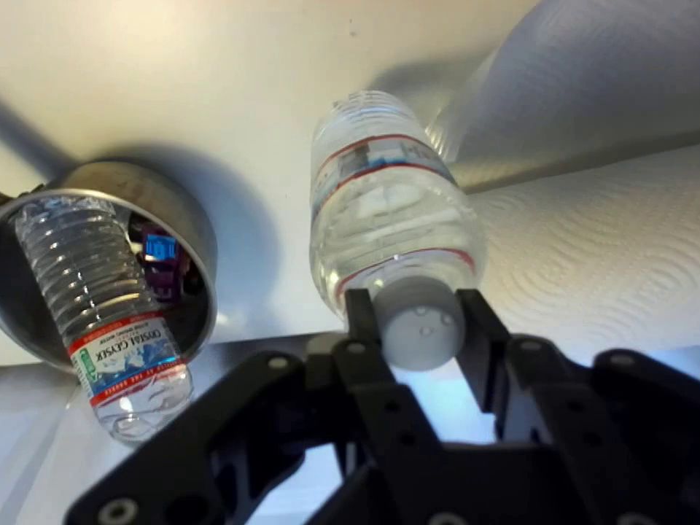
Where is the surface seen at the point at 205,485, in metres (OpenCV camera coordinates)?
(-0.023, 0.036, 0.085)

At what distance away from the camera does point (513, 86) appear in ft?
1.146

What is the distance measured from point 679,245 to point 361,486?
0.285 m

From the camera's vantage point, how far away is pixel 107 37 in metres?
0.326

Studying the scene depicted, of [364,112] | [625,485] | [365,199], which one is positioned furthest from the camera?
[364,112]

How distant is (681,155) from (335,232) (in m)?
0.254

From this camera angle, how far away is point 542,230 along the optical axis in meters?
0.326

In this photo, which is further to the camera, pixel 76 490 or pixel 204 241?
pixel 76 490

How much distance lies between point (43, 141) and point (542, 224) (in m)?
0.336

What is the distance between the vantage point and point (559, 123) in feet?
1.194

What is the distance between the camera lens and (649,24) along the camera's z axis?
330mm

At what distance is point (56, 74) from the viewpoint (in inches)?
13.27

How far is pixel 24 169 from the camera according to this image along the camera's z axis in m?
0.373

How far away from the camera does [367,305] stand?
15.4 centimetres

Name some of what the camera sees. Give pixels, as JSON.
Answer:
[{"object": "water bottle", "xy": [391, 212]}]

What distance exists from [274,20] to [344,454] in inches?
11.20

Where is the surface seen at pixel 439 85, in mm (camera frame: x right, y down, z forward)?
(57, -114, 349)

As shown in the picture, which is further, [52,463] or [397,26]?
[52,463]
